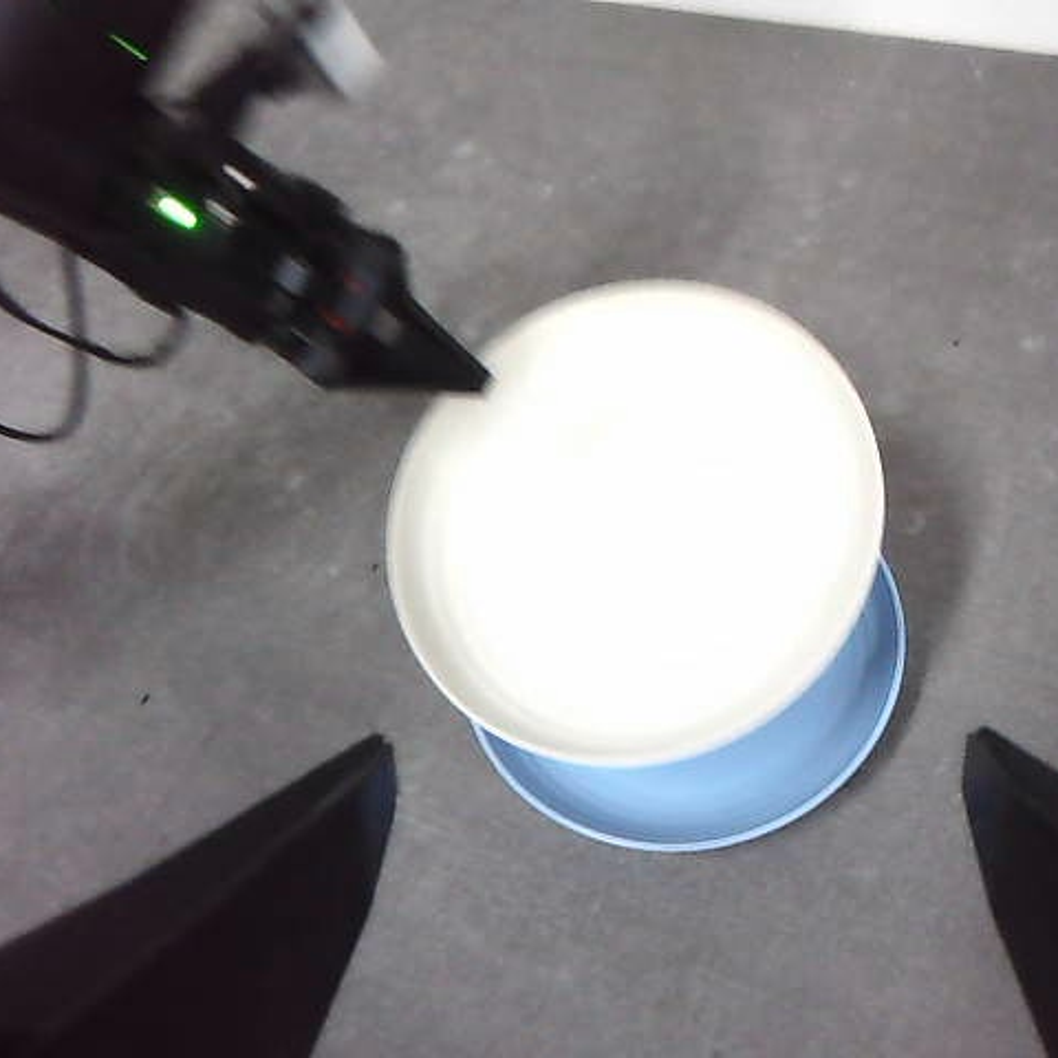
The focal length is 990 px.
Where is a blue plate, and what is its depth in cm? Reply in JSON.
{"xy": [717, 799], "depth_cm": 42.0}
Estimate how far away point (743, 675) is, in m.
0.360
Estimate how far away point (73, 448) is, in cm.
57.0
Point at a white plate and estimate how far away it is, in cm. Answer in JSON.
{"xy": [633, 534], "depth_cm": 39.0}
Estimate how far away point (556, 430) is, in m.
0.403
